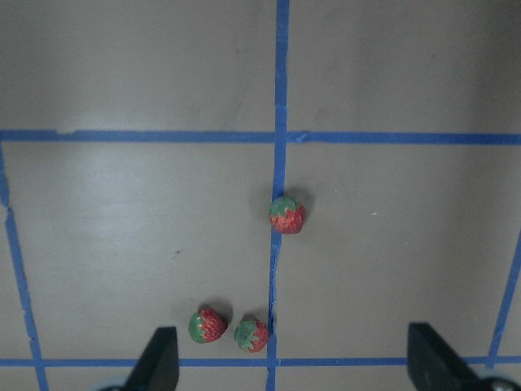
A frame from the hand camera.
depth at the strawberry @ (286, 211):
0.317m
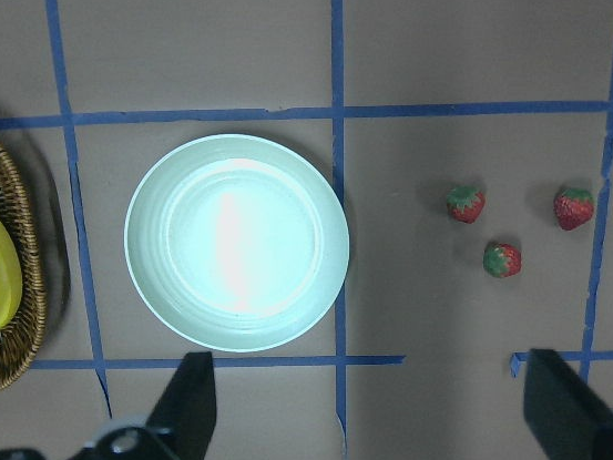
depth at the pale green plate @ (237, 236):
0.467m
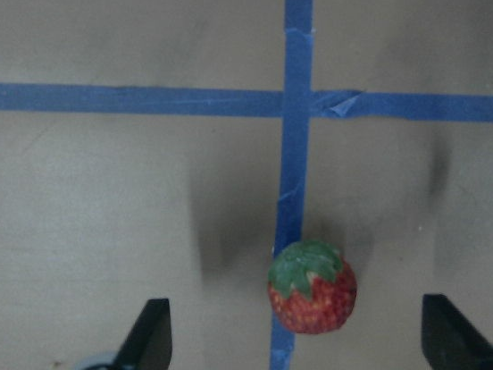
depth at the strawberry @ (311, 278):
0.139m
